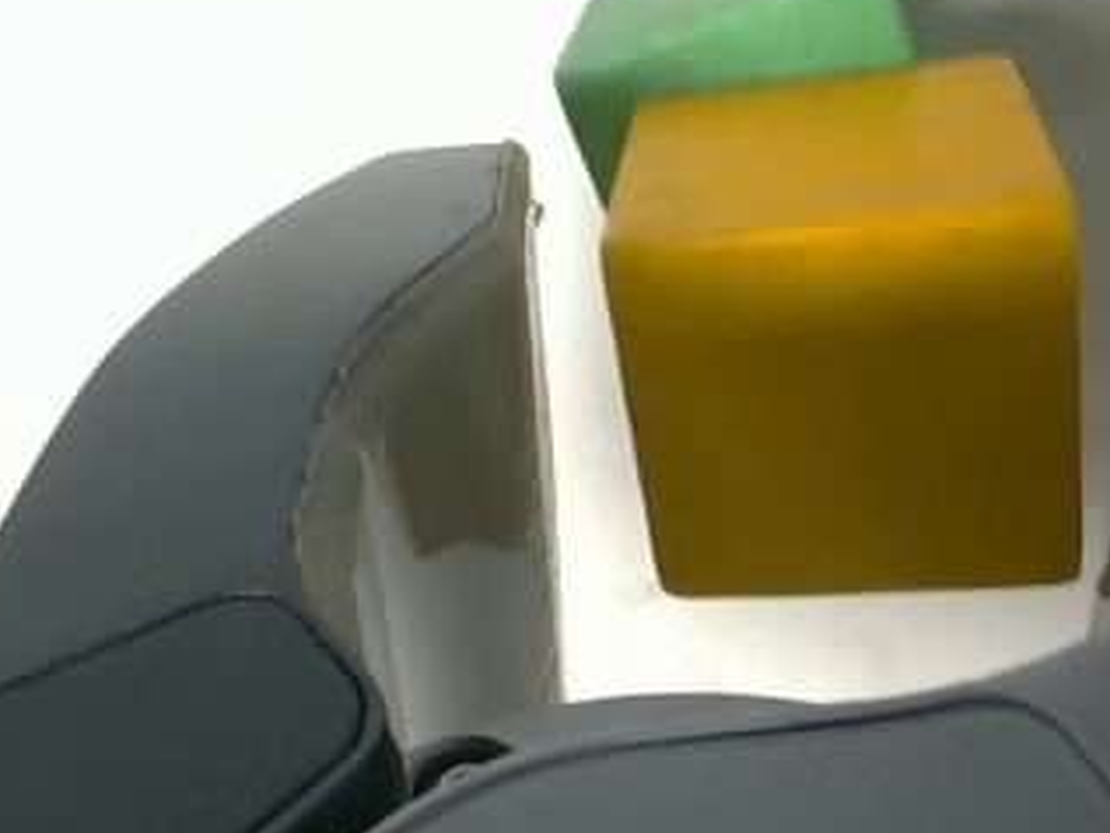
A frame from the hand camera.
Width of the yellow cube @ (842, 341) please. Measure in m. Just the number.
0.04
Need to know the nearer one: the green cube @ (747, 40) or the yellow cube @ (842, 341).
yellow cube
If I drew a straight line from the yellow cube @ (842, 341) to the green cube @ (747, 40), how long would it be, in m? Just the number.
0.05
